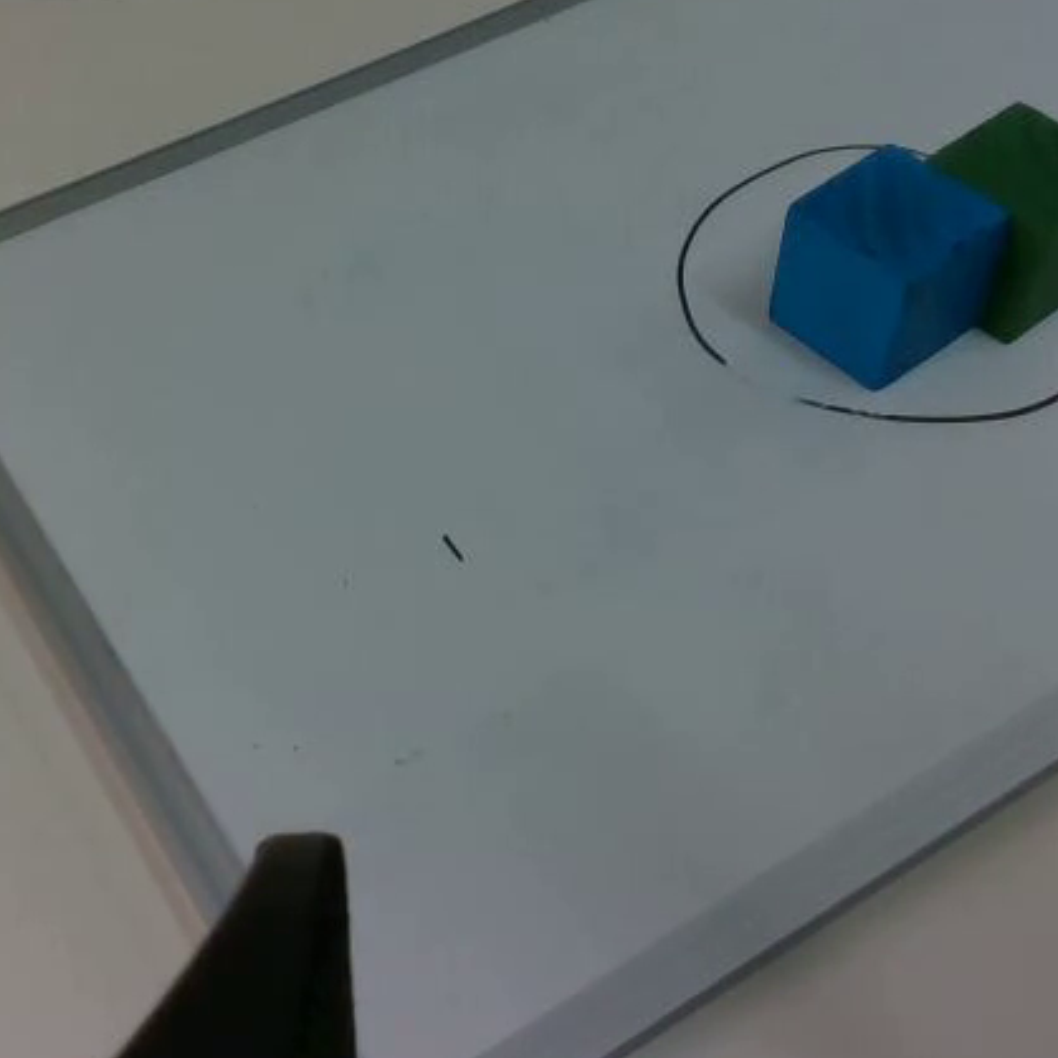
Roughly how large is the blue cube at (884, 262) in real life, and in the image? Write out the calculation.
Real size ≈ 6.7 cm
Opposite edges: (828, 357), (939, 173)
Apparent size = sqrt((939 - 828)^2 + (357 - 173)^2) = 215 px
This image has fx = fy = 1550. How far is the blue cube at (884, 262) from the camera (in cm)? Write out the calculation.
Distance from the camera = focal length * real size / apparent size = 1550 * 6.7 / 215 = 48.3 cm
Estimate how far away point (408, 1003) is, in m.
0.394
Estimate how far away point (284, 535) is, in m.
0.496
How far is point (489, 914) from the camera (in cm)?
40.8
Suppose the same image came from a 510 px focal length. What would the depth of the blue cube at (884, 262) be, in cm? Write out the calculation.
Distance from the camera = focal length * real size / apparent size = 510 * 6.7 / 215 = 15.9 cm
